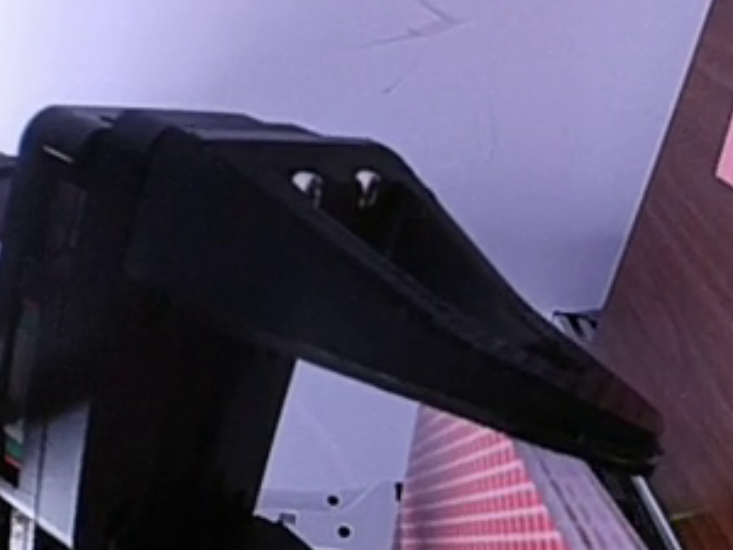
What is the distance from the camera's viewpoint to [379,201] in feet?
0.47

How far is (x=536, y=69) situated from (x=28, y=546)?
479mm

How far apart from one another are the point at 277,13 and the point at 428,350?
1.492 ft

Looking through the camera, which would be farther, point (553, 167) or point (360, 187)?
point (553, 167)

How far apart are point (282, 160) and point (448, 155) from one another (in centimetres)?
46.6

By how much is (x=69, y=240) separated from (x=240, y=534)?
0.292 ft

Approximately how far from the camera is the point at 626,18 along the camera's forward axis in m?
0.52

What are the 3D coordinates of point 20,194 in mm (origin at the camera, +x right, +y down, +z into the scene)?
(-52, -13, 118)

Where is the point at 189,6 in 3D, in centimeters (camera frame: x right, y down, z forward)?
(-11.8, -17.3, 51.4)

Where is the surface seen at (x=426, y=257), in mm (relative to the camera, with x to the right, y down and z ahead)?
(11, -3, 146)

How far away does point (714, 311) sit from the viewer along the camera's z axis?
425 millimetres

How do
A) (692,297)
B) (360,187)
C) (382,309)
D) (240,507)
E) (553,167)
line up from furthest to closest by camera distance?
(553,167) → (692,297) → (240,507) → (360,187) → (382,309)

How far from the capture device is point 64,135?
0.11m

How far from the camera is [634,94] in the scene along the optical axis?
1.806 ft

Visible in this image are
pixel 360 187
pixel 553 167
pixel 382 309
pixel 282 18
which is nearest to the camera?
pixel 382 309

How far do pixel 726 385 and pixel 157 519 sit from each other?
0.34m

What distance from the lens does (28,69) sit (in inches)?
20.67

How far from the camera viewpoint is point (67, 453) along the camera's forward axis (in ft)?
0.40

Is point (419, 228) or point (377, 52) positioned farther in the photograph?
point (377, 52)

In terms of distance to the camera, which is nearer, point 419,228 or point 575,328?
point 419,228

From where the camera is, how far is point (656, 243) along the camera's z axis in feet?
1.65

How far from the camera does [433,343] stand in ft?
0.35

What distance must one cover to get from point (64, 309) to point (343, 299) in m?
0.04
